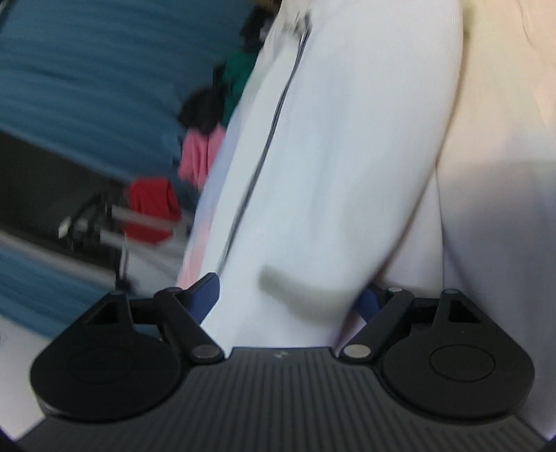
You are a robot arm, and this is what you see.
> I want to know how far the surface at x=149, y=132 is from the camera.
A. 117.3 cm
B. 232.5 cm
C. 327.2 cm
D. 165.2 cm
A.
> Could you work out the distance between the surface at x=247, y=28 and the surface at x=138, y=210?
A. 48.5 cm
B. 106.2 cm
B.
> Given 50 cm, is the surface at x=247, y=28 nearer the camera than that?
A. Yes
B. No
B.
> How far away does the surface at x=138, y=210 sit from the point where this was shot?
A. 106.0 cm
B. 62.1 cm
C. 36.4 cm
A.
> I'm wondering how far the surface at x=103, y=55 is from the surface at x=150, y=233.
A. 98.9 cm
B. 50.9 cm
A.
